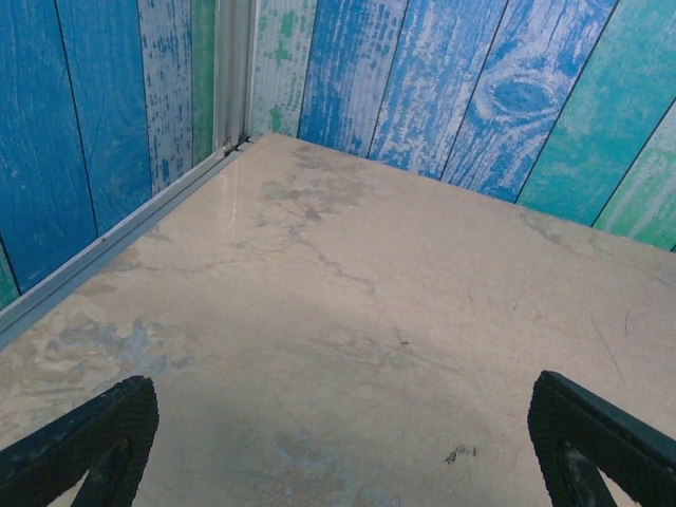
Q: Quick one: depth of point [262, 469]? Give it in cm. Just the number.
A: 20.2
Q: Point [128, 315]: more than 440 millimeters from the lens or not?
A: no
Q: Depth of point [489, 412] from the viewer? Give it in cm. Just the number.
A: 25.3
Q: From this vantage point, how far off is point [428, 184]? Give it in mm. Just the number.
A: 481
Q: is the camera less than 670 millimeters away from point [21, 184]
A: yes
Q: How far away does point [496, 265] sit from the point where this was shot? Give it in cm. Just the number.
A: 37.9
